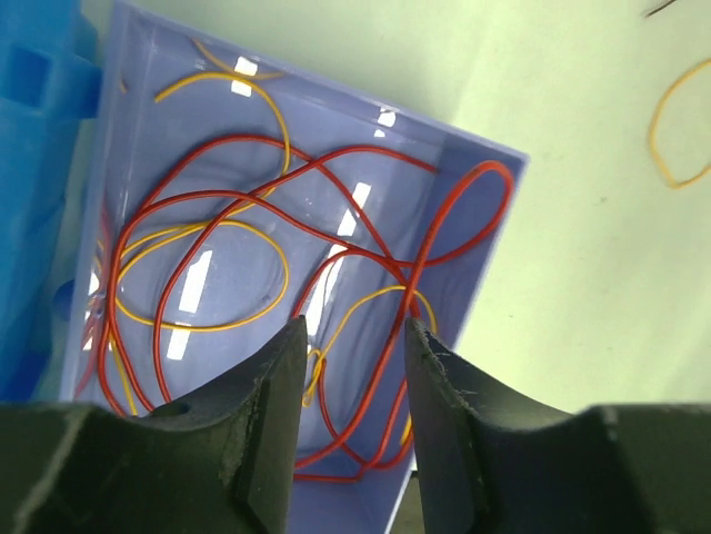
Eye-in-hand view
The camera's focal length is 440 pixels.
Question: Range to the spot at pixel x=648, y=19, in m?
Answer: Roughly 0.284 m.

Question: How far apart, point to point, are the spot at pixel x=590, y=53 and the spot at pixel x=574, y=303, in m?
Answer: 0.183 m or so.

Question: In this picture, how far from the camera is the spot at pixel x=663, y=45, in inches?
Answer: It's 11.6 in away.

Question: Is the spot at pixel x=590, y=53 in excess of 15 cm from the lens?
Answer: yes

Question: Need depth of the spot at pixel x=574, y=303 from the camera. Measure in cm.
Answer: It's roughly 35.0 cm from the lens.

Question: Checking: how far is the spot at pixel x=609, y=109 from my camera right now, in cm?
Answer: Estimated at 29.7 cm.

